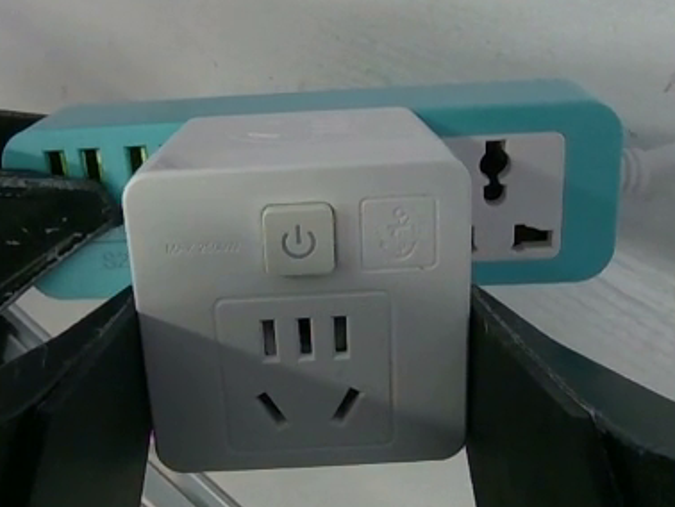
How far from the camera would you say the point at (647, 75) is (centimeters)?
The point at (647, 75) sits about 22.7 cm away.

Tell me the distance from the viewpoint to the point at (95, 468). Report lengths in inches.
The point at (95, 468) sits about 4.0 in away.

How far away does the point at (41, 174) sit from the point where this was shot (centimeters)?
Estimated at 17.6 cm.

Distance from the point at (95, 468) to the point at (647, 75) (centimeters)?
20.5 cm

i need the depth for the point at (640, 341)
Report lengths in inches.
Maybe 9.7 in.

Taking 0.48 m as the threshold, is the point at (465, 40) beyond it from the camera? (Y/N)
N

